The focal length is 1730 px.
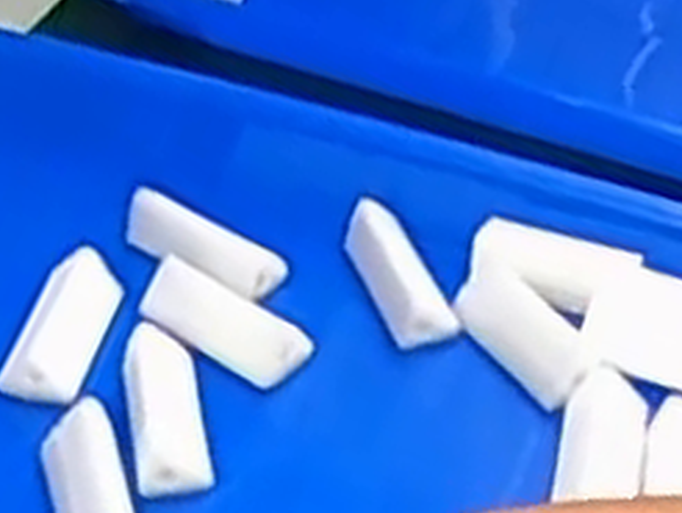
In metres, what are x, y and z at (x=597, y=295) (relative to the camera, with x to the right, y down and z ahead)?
(0.069, 0.011, 0.466)

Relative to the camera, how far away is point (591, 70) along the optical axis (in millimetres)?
595

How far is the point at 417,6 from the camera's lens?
2.563 ft

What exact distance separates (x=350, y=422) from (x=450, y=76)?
5.43 inches

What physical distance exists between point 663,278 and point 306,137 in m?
0.118

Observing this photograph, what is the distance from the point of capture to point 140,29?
0.589 metres

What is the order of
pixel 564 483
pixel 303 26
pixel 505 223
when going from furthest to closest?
1. pixel 303 26
2. pixel 505 223
3. pixel 564 483

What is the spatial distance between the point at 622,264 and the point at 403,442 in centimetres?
8.0

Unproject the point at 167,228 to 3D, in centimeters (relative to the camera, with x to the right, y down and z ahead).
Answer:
(-4.9, -0.8, 48.9)

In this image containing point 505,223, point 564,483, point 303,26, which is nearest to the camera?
point 564,483

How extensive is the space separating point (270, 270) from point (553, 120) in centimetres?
10.8

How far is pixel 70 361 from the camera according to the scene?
44.6 cm

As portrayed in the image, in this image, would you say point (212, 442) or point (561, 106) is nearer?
point (212, 442)

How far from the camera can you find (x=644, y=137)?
0.518 m

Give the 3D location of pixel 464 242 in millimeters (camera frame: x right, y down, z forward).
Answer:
(35, -4, 492)

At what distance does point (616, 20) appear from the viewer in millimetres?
616

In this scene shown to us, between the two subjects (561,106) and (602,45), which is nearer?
(561,106)

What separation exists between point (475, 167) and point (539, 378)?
7.5cm

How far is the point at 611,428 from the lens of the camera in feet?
1.447

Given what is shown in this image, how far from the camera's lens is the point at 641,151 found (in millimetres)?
522

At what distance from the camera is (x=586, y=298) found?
18.38 inches

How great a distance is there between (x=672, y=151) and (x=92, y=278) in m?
0.176

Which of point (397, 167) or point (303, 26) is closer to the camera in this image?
point (397, 167)
